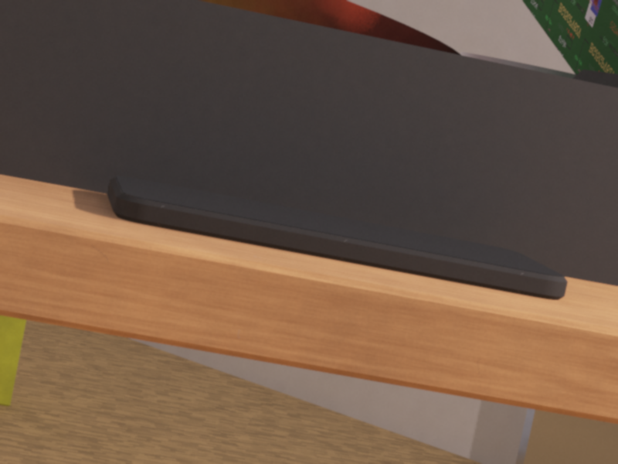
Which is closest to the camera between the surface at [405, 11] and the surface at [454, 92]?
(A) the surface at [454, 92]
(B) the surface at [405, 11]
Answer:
A
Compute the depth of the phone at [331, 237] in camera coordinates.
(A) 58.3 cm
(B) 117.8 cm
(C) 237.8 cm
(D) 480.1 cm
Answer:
A
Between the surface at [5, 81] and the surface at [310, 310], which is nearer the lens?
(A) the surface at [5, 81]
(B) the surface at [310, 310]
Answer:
B
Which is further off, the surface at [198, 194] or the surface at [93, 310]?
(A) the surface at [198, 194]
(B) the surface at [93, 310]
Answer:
A
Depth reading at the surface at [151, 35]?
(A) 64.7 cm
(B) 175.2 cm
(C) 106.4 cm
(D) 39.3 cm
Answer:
A
